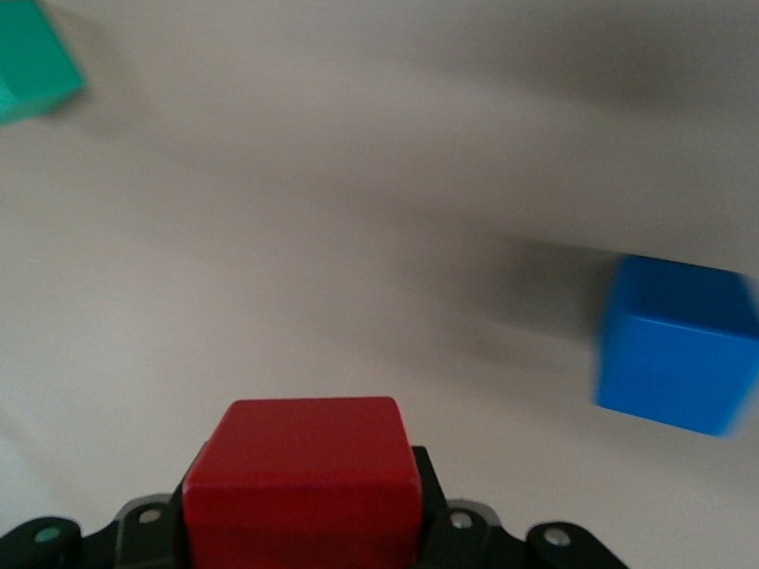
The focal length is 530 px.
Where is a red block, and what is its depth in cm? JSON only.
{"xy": [304, 504], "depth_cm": 11.2}
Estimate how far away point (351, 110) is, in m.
0.25
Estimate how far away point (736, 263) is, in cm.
21.7
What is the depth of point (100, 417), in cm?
49.1
